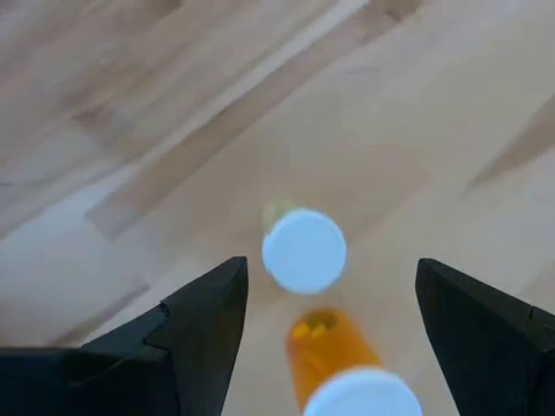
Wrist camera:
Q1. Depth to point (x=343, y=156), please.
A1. 19.2 centimeters

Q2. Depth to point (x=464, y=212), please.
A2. 20.8 centimeters

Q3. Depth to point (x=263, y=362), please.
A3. 20.8 centimeters

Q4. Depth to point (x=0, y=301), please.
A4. 18.4 centimeters

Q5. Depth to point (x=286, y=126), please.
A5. 18.6 centimeters

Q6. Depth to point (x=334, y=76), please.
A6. 18.4 centimeters

